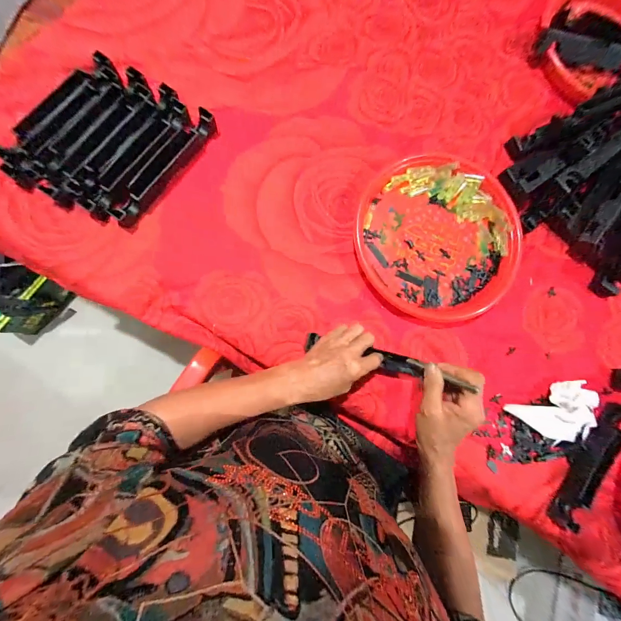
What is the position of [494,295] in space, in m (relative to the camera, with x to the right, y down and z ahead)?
(0.277, -0.023, 0.452)

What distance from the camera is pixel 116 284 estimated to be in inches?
15.79

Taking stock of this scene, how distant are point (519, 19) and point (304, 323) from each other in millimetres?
699

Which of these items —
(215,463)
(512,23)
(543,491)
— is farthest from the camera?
(512,23)

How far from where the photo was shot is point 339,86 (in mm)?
465

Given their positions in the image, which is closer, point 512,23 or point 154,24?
point 154,24

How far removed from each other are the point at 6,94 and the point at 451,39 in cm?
69.7

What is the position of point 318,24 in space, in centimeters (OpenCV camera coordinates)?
(1.3, -45.7, 47.7)

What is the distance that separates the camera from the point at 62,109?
0.395 m

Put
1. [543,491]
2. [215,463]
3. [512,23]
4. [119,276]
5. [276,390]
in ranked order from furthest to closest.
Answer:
1. [512,23]
2. [543,491]
3. [119,276]
4. [276,390]
5. [215,463]

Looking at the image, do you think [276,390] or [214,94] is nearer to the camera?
[276,390]

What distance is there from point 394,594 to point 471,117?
0.639m

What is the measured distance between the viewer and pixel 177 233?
415 mm

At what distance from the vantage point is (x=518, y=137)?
0.499 metres

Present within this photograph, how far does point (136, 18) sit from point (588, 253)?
78.2 centimetres

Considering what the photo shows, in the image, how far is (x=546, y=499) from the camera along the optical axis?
0.444 m

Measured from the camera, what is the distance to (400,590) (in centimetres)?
22.2

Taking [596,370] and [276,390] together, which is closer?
[276,390]

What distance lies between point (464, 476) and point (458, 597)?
0.161 metres

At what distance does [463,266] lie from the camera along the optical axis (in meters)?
0.467

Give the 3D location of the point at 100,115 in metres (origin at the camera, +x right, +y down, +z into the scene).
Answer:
(-0.282, -0.262, 0.401)

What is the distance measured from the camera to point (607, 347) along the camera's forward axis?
1.551 ft

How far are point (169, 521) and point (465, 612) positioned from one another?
34.3 cm
